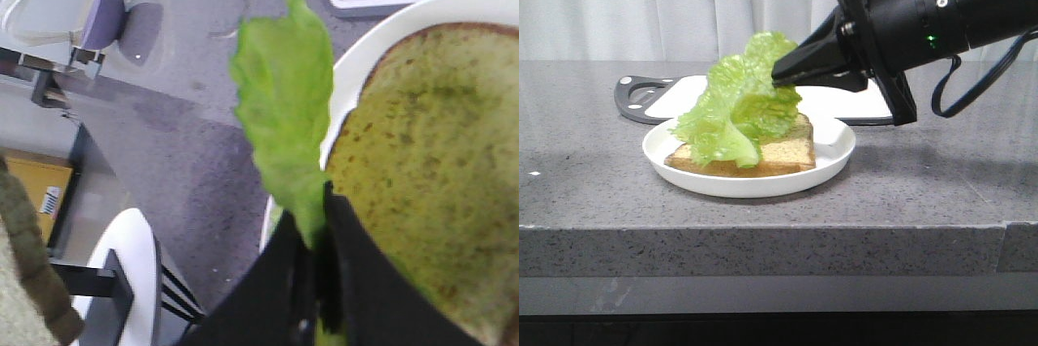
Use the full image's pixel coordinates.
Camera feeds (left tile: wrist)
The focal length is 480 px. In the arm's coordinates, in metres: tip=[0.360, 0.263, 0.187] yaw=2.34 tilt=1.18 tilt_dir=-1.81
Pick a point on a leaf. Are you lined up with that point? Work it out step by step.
Leaf: at (282, 97)
Where the gripper would land if lowered straight down: (460, 265)
Error right in the image ≈ 0.017 m (as if seen from straight overhead; perspective puts the point's pixel left of the landing spot)
Error up in the image ≈ 0.022 m
Image right, in the arm's axes = (cos(yaw), sin(yaw)) = (cos(2.34), sin(2.34)) = (-0.696, 0.718)
Image up, in the arm's axes = (-sin(yaw), cos(yaw)) = (-0.718, -0.696)
Move = error right * image right + error up * image up = 0.017 * (-0.696, 0.718) + 0.022 * (-0.718, -0.696) = (-0.028, -0.003) m
Target = tip + move = (0.360, 0.263) + (-0.028, -0.003) = (0.332, 0.260) m
Length of the move = sqrt((-0.028)^2 + (-0.003)^2) = 0.028 m
Lined up (within 0.02 m)? 0.028 >= 0.02, so no
